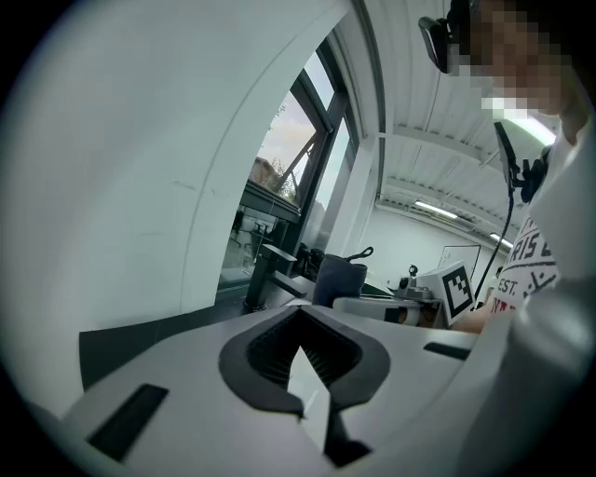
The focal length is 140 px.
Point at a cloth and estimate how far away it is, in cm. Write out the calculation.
Position in the image: (338, 279)
Edge pixels: (319, 269), (364, 281)
Span in pixels = √((364 - 319)² + (281 - 269)²) = 47 px
Real span ≈ 5.7 cm
Depth = focal length × real span / span in pixels = 140 × 5.7 / 47 = 17.0 cm
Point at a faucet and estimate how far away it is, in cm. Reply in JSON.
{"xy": [269, 269], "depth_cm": 35.3}
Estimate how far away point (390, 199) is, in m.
3.88
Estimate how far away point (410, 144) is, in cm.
175.6
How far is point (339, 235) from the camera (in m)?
1.82
